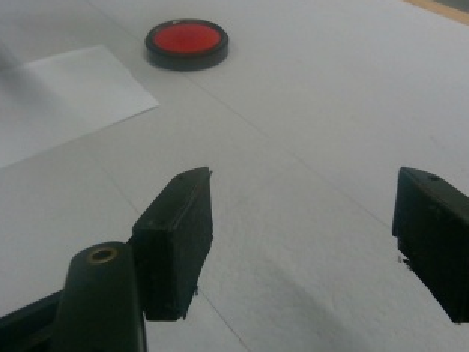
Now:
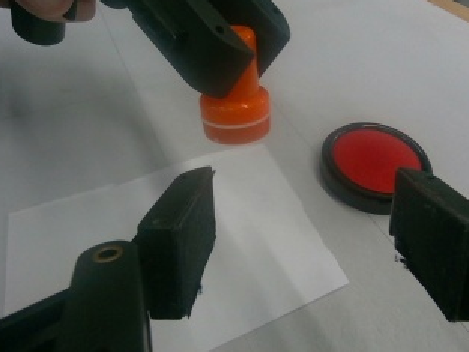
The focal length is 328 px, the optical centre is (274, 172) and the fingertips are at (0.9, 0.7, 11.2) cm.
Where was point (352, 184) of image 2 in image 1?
[173, 54]
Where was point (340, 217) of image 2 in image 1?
[161, 77]
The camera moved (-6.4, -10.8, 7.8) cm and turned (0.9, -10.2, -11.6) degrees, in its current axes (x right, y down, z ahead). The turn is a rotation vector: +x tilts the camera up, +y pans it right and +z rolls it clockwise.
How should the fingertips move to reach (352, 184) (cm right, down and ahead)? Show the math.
Same point in image 1: (173, 54)
Lens distortion: small
Without the rotation = (173, 54) rotated by (-0.9, 10.2, 11.6) degrees = (258, 52)
Shift in y = 52 - 184 = -132 px
Pixels from centre = 52 - 172 = -120 px
Depth = (focal length * move down - pixels from centre * move ahead) / shift = (328 * (-10.8) - (-120) * 7.8) / (-132) = (-3542.4 - (-936)) / (-132) = -2606.4 / (-132) = 19.7 cm
Right of the camera = (x - centre x) * depth / focal length = (352 - 274) * 19.7 / 328 = 4.7 cm
Down from the camera = (y - centre y) * depth / focal length = (184 - 172) * 19.7 / 328 = 0.7 cm
From the fingertips = (right, down, depth) - fingertips = (4.7, 0.7, 19.7) - (0.9, 0.7, 11.2) = (3.8, 0.0, 8.5) cm
Between the fingers? no
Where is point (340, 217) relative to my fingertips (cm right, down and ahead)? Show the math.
Same point in image 1: (161, 77)
Lens distortion: small
Without the rotation = (161, 77) rotated by (-0.9, 10.2, 11.6) degrees = (243, 72)
Shift in y = 72 - 217 = -145 px
Pixels from centre = 72 - 172 = -100 px
Depth = (focal length * move down - pixels from centre * move ahead) / shift = (328 * (-10.8) - (-100) * 7.8) / (-145) = (-3542.4 - (-780)) / (-145) = -2762.4 / (-145) = 19.1 cm
Right of the camera = (x - centre x) * depth / focal length = (340 - 274) * 19.1 / 328 = 3.8 cm
Down from the camera = (y - centre y) * depth / focal length = (217 - 172) * 19.1 / 328 = 2.6 cm
From the fingertips = (right, down, depth) - fingertips = (3.8, 2.6, 19.1) - (0.9, 0.7, 11.2) = (2.9, 1.9, 7.9) cm
Between the fingers? no
